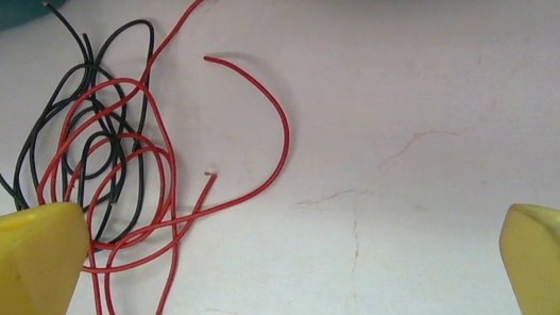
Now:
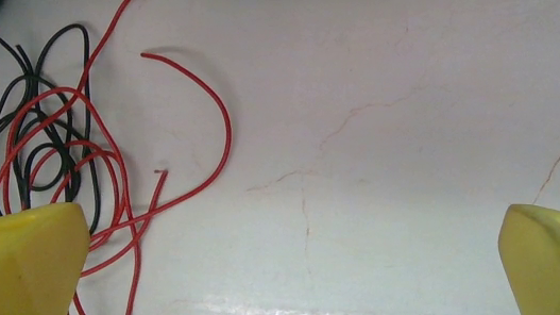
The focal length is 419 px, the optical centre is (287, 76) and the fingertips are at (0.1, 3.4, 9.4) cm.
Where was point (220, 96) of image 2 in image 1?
[282, 106]
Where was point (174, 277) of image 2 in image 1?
[211, 284]
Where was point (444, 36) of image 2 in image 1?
[518, 71]
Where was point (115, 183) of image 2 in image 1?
[162, 181]
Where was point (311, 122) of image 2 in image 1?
[372, 142]
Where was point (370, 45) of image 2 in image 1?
[440, 71]
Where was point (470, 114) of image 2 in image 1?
[540, 152]
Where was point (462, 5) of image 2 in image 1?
[539, 42]
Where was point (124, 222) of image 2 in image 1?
[167, 222]
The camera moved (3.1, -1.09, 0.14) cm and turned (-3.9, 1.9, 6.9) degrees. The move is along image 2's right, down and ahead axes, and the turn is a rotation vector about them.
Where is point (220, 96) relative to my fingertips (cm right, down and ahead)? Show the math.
Match in image 1: (282, 106)
Lens distortion: small
With the camera's turn undone = (282, 106) rotated by (3.9, -1.9, -6.9) degrees = (270, 79)
Shift in x = 270 - 220 = 50 px
Pixels from centre = 270 - 287 = -17 px
Depth = (focal length * move right - pixels from centre * move ahead) / shift = (419 * 3.1 - (-17) * 0.14) / 50 = (1298.9 - (-2.38)) / 50 = 1301.28 / 50 = 26.0 cm
Right of the camera = (x - centre x) * depth / focal length = (220 - 287) * 26.0 / 419 = -4.2 cm
Down from the camera = (y - centre y) * depth / focal length = (96 - 76) * 26.0 / 419 = 1.2 cm
From the fingertips = (right, down, depth) - fingertips = (-4.2, 1.2, 26.0) - (0.1, 3.4, 9.4) = (-4.3, -2.2, 16.6) cm
If I closed now, would that point be between the fingertips? no
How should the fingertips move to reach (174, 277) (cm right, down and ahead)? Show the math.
Match in image 1: (211, 284)
Lens distortion: small
With the camera's turn undone = (211, 284) rotated by (3.9, -1.9, -6.9) degrees = (222, 259)
Shift in x = 222 - 174 = 48 px
Pixels from centre = 222 - 287 = -65 px
Depth = (focal length * move right - pixels from centre * move ahead) / shift = (419 * 3.1 - (-65) * 0.14) / 48 = (1298.9 - (-9.1)) / 48 = 1308 / 48 = 27.2 cm
Right of the camera = (x - centre x) * depth / focal length = (174 - 287) * 27.2 / 419 = -7.3 cm
Down from the camera = (y - centre y) * depth / focal length = (277 - 76) * 27.2 / 419 = 13.0 cm
From the fingertips = (right, down, depth) - fingertips = (-7.3, 13.0, 27.2) - (0.1, 3.4, 9.4) = (-7.4, 9.6, 17.8) cm
If I closed now, would that point be between the fingertips? no
